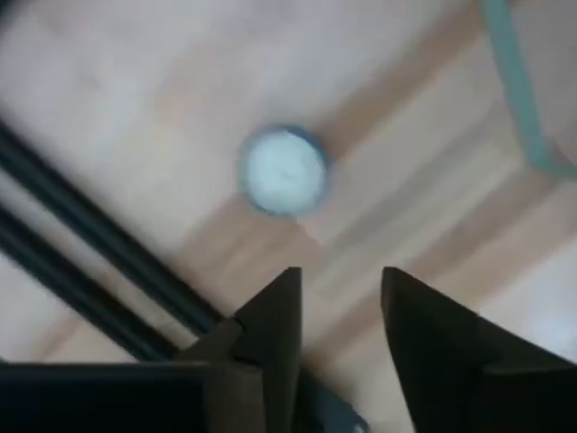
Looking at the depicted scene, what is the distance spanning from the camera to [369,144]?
0.306m

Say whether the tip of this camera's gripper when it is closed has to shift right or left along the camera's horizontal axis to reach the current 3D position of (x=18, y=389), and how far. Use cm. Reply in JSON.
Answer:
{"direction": "left", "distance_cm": 4.1}

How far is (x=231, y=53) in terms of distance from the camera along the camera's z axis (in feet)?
0.983

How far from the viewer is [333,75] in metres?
0.298

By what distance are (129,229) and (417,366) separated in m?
0.300

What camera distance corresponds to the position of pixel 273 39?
296mm

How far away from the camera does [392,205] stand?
0.315 metres

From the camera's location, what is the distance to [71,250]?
33.0 cm

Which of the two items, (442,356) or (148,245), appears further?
(148,245)

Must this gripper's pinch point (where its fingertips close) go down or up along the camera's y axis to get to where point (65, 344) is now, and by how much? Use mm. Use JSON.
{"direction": "down", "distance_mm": 92}

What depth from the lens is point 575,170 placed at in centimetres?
30.1

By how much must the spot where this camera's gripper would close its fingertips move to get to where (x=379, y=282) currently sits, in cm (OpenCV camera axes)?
(6.2, 3.5, 22.1)

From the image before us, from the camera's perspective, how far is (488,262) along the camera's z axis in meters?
0.321

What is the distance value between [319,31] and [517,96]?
6.35 inches

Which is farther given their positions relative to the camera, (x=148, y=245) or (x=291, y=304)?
(x=148, y=245)

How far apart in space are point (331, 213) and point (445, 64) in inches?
5.68

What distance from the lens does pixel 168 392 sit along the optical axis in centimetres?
3.6

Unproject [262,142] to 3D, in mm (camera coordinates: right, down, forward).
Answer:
(-19, -57, 301)

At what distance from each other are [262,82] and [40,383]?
291 millimetres

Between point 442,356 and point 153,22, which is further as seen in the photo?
point 153,22

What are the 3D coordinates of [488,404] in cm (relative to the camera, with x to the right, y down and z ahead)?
(2.9, 2.7, 5.3)

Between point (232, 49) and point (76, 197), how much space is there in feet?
0.560

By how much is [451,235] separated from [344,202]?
0.094m

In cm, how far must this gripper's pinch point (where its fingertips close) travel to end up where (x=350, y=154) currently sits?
21.5

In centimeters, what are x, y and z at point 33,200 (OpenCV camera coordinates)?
(-20.5, -1.3, 32.2)
